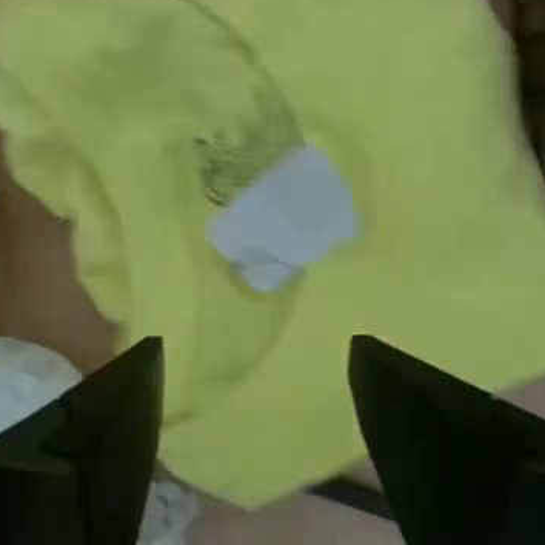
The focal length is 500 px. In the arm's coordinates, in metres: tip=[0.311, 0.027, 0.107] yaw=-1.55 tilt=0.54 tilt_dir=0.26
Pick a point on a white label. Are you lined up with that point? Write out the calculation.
White label: pixel (280, 222)
Where the gripper would land: (262, 353)
Error right in the picture: about 0.007 m
Error up in the picture: about 0.044 m
Picture right, in the arm's axes = (cos(yaw), sin(yaw)) = (cos(-1.55), sin(-1.55)) = (0.021, -1.000)
Picture up, in the arm's axes = (-sin(yaw), cos(yaw)) = (1.000, 0.021)
Move = error right * picture right + error up * picture up = 0.007 * (0.021, -1.000) + 0.044 * (1.000, 0.021) = (0.044, -0.006) m
New position = tip + move = (0.311, 0.027) + (0.044, -0.006) = (0.355, 0.021) m
Length of the move = sqrt(0.044^2 + (-0.006)^2) = 0.044 m
Lined up (within 0.02 m)? 0.044 >= 0.02, so no
